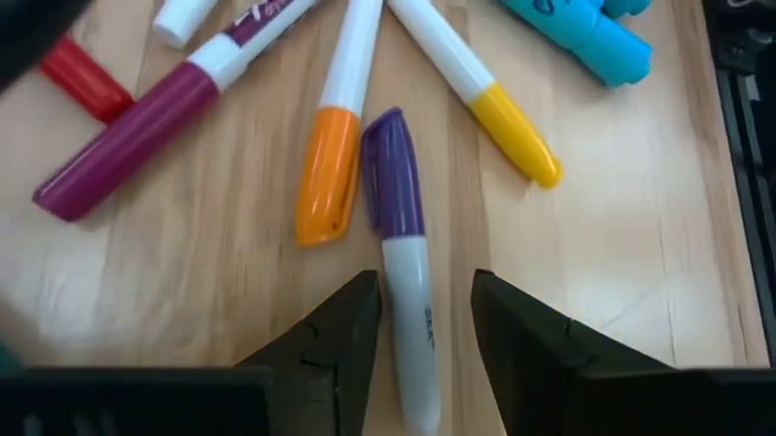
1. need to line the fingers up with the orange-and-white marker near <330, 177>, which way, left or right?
left
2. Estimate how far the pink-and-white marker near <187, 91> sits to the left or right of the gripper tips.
left 5.6 cm
